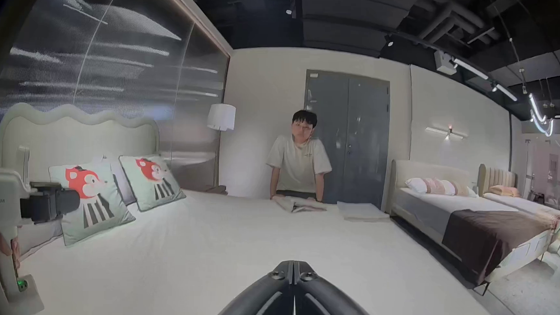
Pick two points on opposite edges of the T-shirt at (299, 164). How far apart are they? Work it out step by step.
Real size ≈ 54.6 cm
Opposite edges: (266, 161), (331, 167)
Size in the image = √((331 − 266)² + (167 − 161)²) = 65 px
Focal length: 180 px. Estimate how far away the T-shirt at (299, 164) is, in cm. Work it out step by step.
Distance = focal length × real size ÷ size in the image = 180 × 54.6 ÷ 65 = 151.2 cm
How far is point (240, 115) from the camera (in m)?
2.753
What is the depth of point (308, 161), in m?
1.548
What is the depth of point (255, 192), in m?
2.898
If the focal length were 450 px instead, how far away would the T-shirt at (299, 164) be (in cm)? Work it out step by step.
Distance = focal length × real size ÷ size in the image = 450 × 54.6 ÷ 65 = 378.0 cm
